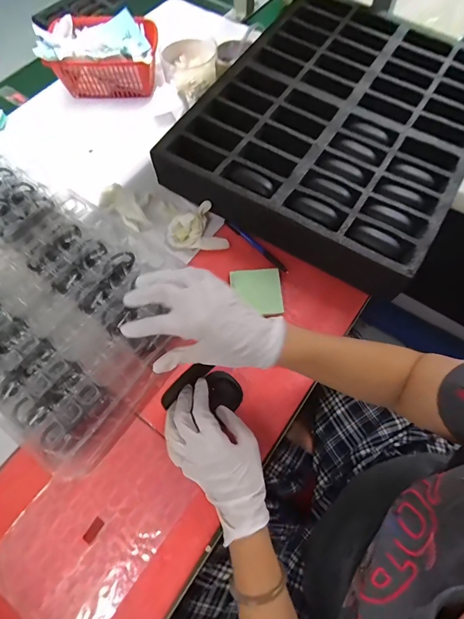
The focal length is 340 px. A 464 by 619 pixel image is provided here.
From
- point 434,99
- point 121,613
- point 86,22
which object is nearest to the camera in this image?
point 121,613

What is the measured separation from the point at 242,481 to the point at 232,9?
1117 mm

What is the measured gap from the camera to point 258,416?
0.45m

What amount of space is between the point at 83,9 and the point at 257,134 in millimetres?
1229

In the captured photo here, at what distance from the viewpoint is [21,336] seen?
1.341ft

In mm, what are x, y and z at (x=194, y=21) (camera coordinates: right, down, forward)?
(-92, -716, 847)

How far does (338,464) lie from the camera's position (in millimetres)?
580

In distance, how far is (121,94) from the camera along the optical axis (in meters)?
0.72

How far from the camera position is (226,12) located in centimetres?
90.9

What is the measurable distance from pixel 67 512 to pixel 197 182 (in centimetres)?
48.8

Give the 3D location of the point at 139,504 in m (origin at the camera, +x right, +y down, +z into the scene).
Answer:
(-0.112, 0.235, 0.409)

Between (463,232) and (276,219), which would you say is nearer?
(276,219)

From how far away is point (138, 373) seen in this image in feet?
1.34

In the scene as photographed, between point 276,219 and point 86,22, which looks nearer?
point 276,219

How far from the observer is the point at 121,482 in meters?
0.42

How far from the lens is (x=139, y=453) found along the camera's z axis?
43.1cm

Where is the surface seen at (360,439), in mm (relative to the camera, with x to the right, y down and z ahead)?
(218, 222, 579)

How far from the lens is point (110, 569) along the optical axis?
0.38m

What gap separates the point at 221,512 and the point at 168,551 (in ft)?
0.25

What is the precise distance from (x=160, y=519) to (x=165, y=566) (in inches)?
1.88

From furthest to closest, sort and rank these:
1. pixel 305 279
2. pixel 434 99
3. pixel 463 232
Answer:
pixel 463 232 > pixel 434 99 > pixel 305 279

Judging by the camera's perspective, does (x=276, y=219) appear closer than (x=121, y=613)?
No

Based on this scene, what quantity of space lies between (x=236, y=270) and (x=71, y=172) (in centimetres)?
38.0
